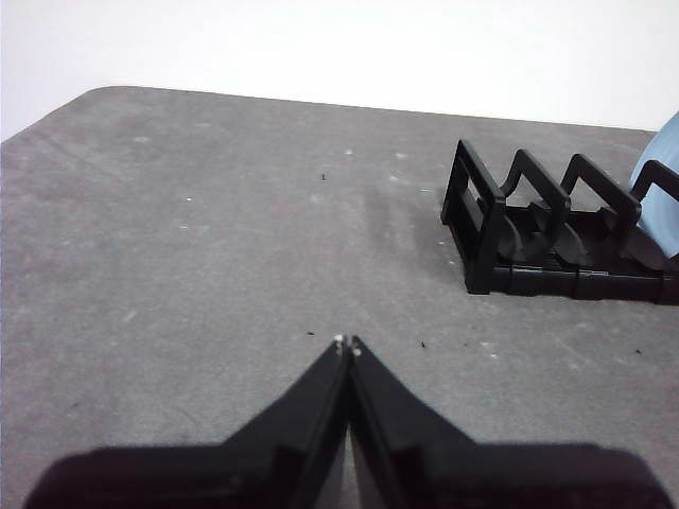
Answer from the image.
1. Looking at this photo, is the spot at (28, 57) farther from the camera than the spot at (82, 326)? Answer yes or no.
yes
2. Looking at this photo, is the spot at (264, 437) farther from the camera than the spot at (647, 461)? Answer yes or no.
no
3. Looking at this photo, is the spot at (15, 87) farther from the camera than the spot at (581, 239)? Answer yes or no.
yes
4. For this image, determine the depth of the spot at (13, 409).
approximately 24.2 centimetres
